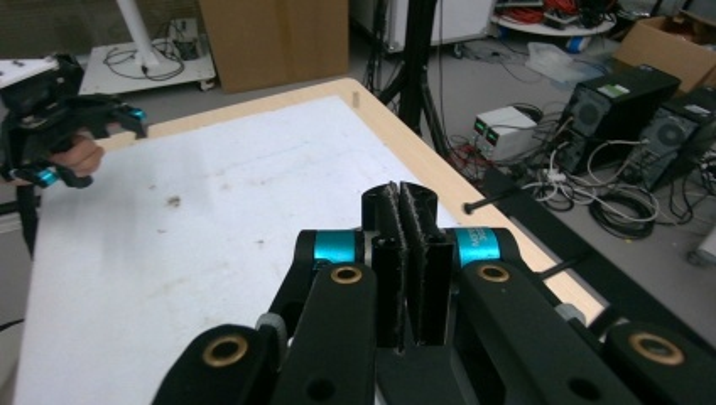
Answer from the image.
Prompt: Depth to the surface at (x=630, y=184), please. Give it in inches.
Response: 61

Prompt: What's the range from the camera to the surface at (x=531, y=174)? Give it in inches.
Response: 63

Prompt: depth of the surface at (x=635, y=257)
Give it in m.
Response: 1.33

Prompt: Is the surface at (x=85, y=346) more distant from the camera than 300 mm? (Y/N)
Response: Y.

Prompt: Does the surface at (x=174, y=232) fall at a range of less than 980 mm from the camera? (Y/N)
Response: Y.

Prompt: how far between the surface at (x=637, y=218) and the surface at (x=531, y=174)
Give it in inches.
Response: 17

